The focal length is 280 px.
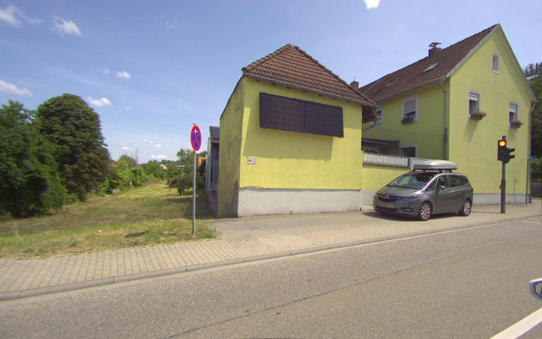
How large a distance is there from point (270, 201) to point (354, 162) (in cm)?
397

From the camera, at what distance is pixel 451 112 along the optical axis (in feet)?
46.1

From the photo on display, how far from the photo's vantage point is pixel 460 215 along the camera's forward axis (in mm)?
10229

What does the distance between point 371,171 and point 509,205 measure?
8.25m

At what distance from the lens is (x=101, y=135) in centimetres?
3415

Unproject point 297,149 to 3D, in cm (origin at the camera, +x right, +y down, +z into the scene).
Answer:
(87, -74, 987)

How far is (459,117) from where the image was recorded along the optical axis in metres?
14.3

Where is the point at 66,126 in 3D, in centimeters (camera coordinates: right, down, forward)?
(-2261, -473, 3039)

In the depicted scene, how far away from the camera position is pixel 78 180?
3266cm

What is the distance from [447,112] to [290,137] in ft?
30.5

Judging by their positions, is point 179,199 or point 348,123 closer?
point 348,123

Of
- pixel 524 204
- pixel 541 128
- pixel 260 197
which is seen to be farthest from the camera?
pixel 541 128

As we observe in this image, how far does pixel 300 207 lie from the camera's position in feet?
32.7

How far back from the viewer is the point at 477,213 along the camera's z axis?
10.9 metres

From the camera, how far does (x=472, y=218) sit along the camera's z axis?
972 cm

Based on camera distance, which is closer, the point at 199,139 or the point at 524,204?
the point at 199,139

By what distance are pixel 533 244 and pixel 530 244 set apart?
5cm

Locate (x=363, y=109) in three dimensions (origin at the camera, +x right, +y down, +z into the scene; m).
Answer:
(3.83, -2.52, 11.81)

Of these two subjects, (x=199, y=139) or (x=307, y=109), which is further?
(x=307, y=109)

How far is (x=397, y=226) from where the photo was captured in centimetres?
803

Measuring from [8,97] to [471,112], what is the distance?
33830 mm

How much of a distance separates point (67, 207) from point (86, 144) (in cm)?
1026

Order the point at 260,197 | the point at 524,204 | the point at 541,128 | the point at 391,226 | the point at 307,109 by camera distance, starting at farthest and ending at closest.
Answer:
the point at 541,128
the point at 524,204
the point at 307,109
the point at 260,197
the point at 391,226
